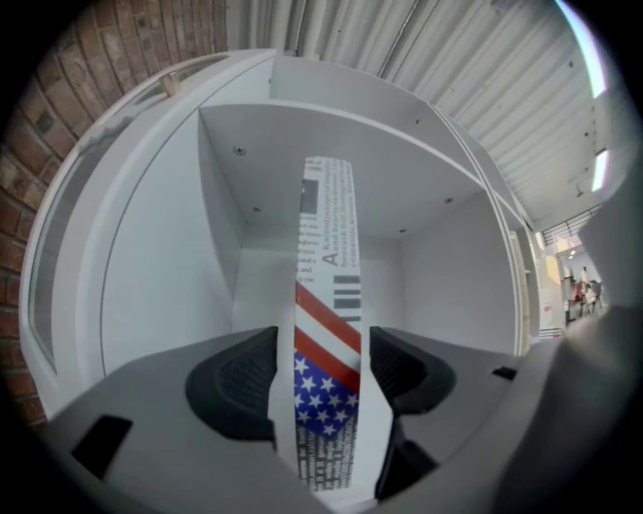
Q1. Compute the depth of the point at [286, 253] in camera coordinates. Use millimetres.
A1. 287

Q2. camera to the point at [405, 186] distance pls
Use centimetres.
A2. 18.7

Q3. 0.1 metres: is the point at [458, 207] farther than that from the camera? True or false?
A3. true

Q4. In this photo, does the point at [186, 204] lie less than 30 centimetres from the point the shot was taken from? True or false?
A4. true

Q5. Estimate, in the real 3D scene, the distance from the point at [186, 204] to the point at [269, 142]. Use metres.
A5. 0.105

